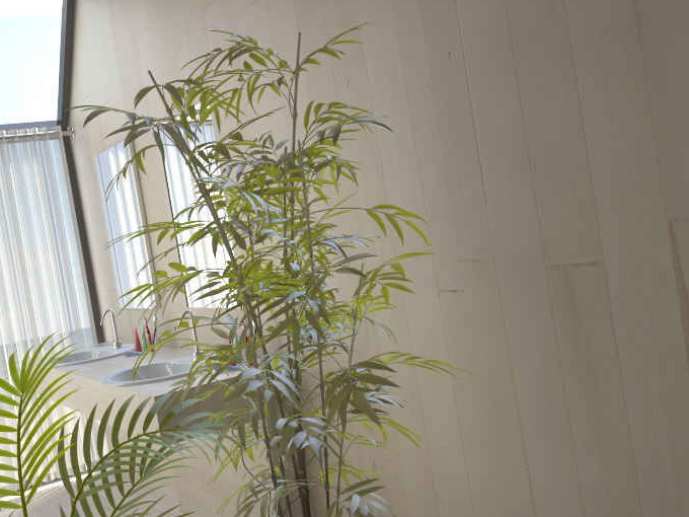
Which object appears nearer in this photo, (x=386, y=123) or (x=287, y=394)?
(x=287, y=394)

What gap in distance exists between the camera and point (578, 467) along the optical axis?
211cm

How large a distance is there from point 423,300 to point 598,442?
69 cm

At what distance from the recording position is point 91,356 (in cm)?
496

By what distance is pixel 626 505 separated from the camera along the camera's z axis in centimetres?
200

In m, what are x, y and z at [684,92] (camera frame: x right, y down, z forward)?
(0.65, -0.32, 1.69)

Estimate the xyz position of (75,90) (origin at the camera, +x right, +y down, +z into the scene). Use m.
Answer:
(-1.58, -0.98, 5.30)

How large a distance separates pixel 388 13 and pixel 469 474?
130 centimetres

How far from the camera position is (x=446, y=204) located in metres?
2.39

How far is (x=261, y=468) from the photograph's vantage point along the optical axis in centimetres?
343

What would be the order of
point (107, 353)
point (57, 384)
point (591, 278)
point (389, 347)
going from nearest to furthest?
point (591, 278)
point (389, 347)
point (57, 384)
point (107, 353)

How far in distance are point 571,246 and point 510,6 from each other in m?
0.57

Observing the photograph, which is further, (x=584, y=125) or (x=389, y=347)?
(x=389, y=347)

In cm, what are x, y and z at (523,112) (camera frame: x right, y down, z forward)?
(42, -34, 208)

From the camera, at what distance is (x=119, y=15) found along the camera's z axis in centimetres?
442

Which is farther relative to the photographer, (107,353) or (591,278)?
(107,353)

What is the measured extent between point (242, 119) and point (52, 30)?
12847 millimetres

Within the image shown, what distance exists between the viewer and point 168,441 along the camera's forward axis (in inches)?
75.0

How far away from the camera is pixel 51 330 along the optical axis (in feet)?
17.5

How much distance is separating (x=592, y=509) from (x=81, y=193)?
4204 millimetres

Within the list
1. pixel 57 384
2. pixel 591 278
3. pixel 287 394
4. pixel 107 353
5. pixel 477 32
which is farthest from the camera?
pixel 107 353

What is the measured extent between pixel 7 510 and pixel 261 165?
3799 millimetres

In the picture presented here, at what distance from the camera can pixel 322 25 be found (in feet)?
9.14
